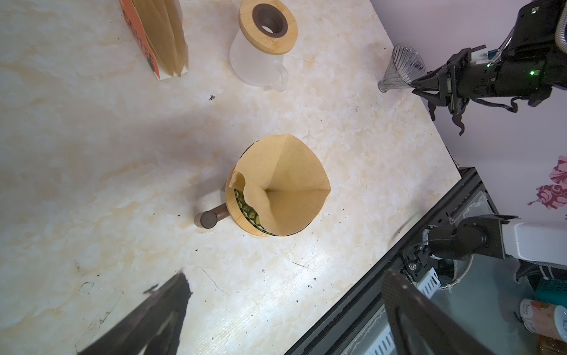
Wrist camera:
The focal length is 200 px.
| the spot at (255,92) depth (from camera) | 15.7 inches. |
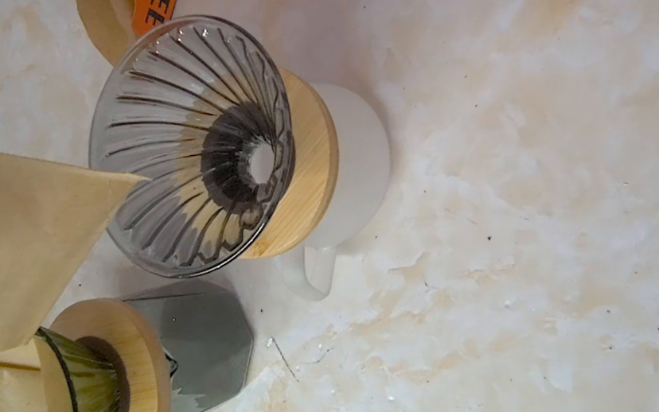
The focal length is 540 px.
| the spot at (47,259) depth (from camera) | 7.7 inches. |
